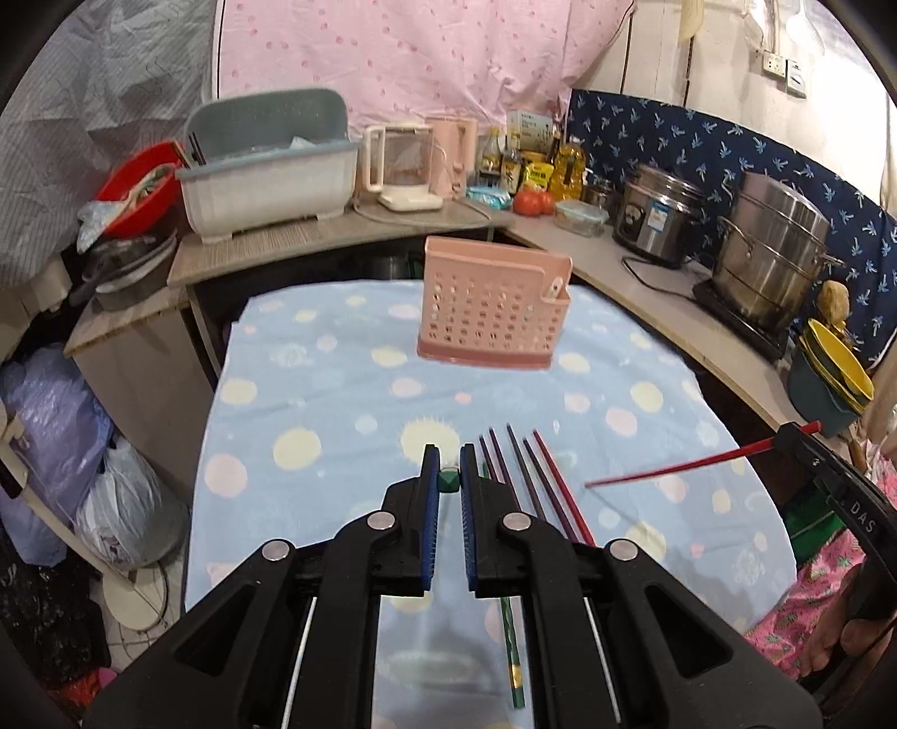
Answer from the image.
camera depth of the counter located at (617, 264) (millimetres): 766
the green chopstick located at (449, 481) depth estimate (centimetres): 12
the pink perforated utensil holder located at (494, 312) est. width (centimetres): 18
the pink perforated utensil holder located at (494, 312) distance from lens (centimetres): 41
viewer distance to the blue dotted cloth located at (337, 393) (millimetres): 391
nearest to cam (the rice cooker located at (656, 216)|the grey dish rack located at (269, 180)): grey dish rack
